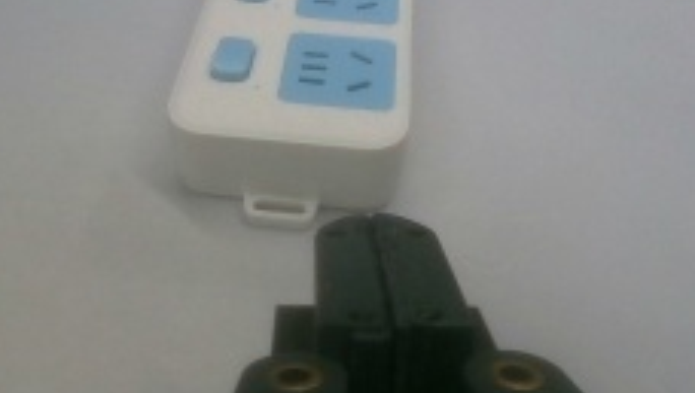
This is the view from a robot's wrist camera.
How far is the spot at (65, 175) from where the picture was taken? Report lengths in inches. Just the number. Answer: 8.3
What's the camera depth reading for the power strip near (306, 28)? Report lengths in inches. Just the number. Answer: 8.6
What's the z-distance of the spot at (641, 56) from the camera? Report lengths in inches. Just the number. Answer: 10.8
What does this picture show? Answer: A white power strip with blue sockets and switches lies on a plain pale grey surface, with the black gripper in front of it.
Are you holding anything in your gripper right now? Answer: No, your gripper looks closed with nothing held in it.
From the camera, how far is the spot at (379, 382)? Report lengths in inches. Just the number. Answer: 3.2
